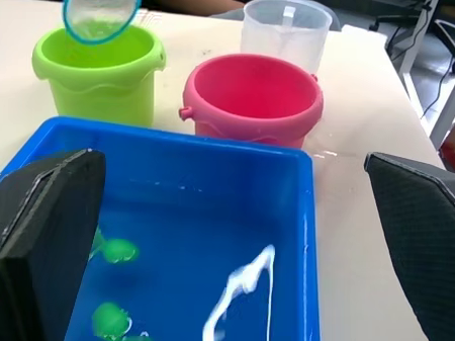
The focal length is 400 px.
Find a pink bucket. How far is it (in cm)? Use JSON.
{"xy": [263, 96], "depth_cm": 36.8}
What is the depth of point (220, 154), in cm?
27.2
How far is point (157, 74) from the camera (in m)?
0.459
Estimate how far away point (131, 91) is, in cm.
33.3
